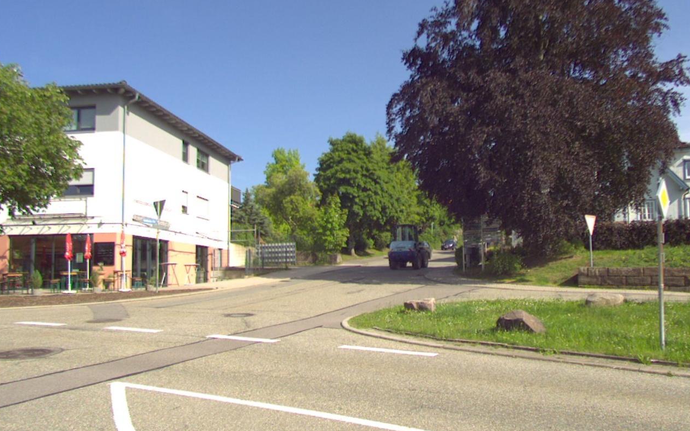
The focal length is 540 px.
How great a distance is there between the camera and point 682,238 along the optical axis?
30874 mm

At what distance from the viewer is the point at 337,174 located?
156ft

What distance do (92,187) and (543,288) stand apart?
789 inches

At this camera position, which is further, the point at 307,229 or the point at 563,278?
the point at 307,229

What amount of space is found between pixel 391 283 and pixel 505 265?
524cm

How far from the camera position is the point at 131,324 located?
13.4m

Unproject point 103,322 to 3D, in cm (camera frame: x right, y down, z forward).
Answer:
(-612, 265, 1383)

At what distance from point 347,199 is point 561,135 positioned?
96.5ft

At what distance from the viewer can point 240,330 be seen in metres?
12.0

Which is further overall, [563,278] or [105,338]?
[563,278]

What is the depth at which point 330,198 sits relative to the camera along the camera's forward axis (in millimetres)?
47733

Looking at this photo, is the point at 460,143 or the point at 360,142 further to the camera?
the point at 360,142

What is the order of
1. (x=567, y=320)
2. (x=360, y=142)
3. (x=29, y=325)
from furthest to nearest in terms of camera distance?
(x=360, y=142), (x=29, y=325), (x=567, y=320)

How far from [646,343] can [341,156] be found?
137 ft

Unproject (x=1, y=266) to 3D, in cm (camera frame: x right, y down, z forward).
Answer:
(-1565, 230, 2511)

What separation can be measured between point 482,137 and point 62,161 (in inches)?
581

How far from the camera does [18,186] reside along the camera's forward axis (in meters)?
17.5

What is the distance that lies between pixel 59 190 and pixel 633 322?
17423 millimetres

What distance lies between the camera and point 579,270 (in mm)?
22999

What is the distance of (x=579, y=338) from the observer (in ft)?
28.5

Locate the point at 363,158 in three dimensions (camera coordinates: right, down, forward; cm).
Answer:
(175, -509, 4991)

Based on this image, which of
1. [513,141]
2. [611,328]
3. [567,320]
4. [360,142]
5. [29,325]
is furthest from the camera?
[360,142]

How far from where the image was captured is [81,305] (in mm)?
18672
